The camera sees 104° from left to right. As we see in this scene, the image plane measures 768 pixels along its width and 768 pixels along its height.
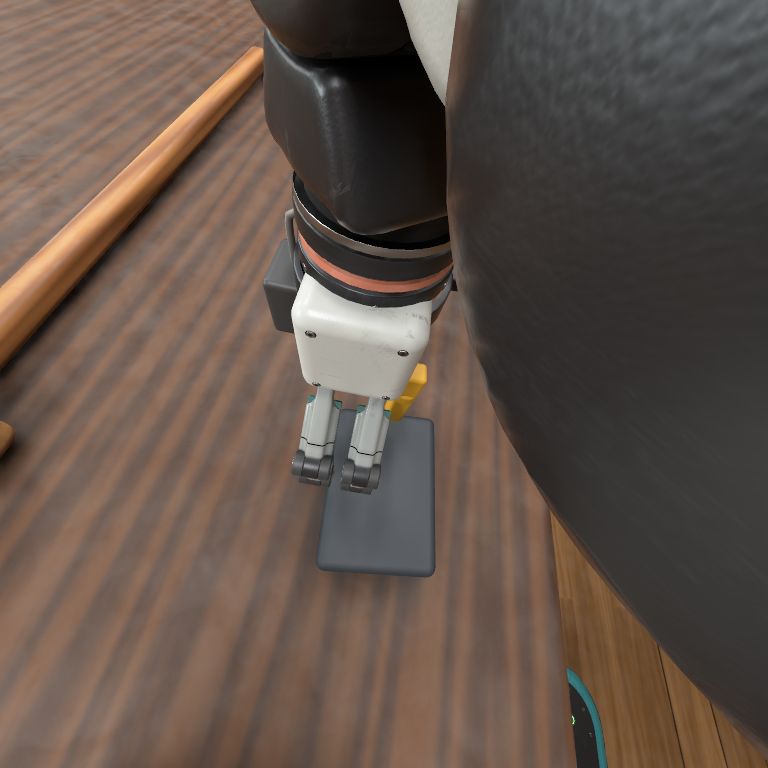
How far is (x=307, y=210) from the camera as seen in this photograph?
0.095 m

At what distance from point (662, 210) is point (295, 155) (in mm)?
88

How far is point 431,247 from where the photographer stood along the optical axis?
0.096m

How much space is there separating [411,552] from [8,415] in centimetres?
40.0

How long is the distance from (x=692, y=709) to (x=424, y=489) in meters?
1.423

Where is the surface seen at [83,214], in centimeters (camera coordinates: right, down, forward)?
(-36.3, -20.5, 36.1)

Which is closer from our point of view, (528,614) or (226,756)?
(226,756)

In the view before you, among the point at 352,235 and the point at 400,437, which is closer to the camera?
the point at 352,235

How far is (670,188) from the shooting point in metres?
0.015

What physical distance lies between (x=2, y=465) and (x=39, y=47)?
2.794ft

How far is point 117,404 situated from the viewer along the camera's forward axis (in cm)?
30.6

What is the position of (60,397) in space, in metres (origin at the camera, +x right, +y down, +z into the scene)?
(-0.326, 0.014, 0.301)

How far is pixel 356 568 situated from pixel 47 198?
2.051ft

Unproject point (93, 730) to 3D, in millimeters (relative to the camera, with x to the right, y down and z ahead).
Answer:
(-202, 241, 208)

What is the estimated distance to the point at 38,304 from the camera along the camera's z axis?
1.029ft

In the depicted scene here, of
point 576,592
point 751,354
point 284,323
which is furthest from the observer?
point 576,592

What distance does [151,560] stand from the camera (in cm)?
25.4

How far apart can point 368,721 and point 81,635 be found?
0.752ft

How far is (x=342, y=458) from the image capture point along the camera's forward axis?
0.272 meters

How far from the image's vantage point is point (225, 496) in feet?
0.932

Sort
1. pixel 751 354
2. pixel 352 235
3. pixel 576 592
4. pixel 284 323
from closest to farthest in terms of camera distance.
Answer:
pixel 751 354
pixel 352 235
pixel 284 323
pixel 576 592

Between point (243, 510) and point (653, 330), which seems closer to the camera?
point (653, 330)

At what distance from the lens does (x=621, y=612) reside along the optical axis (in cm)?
99.9
